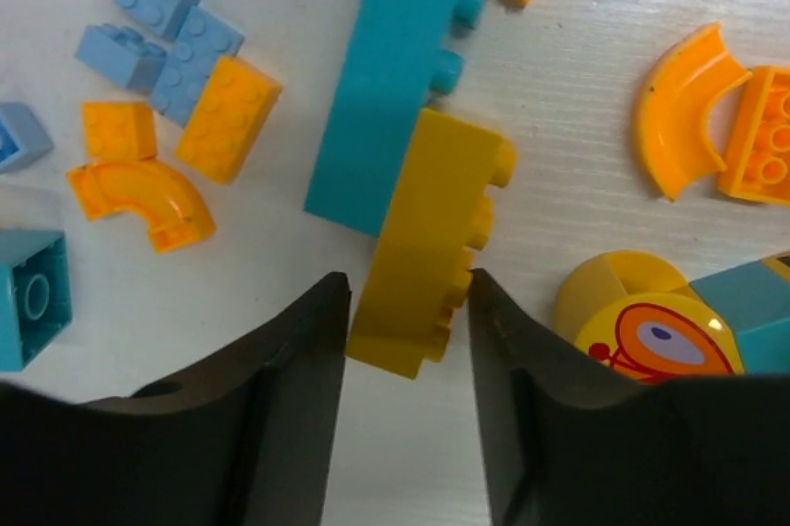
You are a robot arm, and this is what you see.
If the yellow brick at (239,95) were nudged away from the picture's centre line, which way would it travel, left or right? Answer: left
Putting the yellow brick at (239,95) and the teal brick at (779,328) in a lunchbox without changing their sideways order in the image, on which side does the yellow brick at (239,95) end up: right or left? Answer: left
